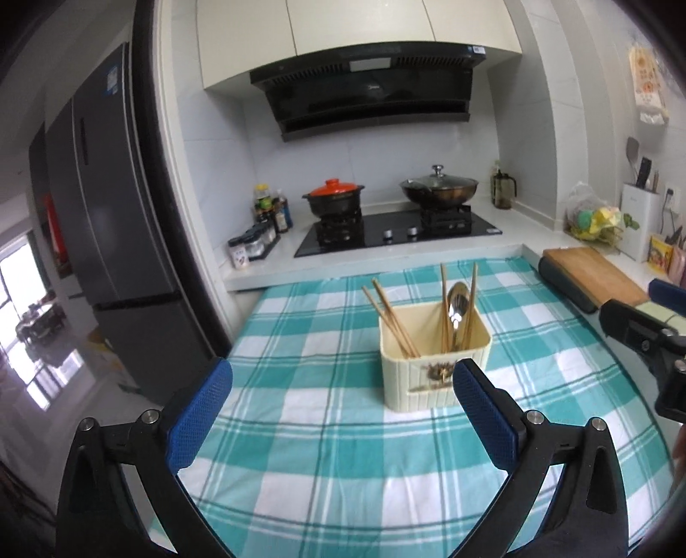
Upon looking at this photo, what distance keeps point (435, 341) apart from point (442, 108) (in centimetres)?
103.5

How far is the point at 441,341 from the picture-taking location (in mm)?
407

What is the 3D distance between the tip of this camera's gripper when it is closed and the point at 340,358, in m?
0.400

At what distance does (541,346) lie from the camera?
40.8 cm

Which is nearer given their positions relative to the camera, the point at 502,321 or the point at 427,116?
the point at 502,321

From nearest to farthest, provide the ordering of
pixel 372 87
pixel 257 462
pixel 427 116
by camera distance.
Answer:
pixel 257 462 < pixel 372 87 < pixel 427 116

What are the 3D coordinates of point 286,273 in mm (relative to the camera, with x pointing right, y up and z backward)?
(-170, 33, -815)

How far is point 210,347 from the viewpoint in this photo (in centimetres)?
92.0

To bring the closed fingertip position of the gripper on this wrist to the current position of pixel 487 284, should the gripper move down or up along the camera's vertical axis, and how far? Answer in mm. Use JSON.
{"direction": "up", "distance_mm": 33}

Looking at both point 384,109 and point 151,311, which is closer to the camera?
point 151,311

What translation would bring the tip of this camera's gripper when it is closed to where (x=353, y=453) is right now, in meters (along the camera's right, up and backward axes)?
(0.019, -0.210, -0.198)

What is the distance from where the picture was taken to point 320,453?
33.4 centimetres

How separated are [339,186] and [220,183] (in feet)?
1.481

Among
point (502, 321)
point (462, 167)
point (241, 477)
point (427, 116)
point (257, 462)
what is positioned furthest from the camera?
point (462, 167)

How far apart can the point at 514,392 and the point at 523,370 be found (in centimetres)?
5.6

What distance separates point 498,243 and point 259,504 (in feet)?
2.923

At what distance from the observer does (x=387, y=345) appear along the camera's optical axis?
0.388 m

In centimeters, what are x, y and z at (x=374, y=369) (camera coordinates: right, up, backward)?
(6.3, -15.9, -47.3)

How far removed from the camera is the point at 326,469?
1.013 feet

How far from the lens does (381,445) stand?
13.06 inches

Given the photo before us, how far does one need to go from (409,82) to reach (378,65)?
153mm

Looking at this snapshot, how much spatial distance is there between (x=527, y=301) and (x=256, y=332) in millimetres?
688

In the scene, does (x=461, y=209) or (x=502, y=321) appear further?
(x=461, y=209)

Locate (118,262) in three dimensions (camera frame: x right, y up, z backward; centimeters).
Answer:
(-90.9, 8.8, -79.9)

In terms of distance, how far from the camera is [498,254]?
2.382 ft

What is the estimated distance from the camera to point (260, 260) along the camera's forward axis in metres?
0.938

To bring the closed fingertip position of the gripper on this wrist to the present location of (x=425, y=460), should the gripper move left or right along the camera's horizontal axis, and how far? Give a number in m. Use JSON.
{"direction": "right", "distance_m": 0.117}
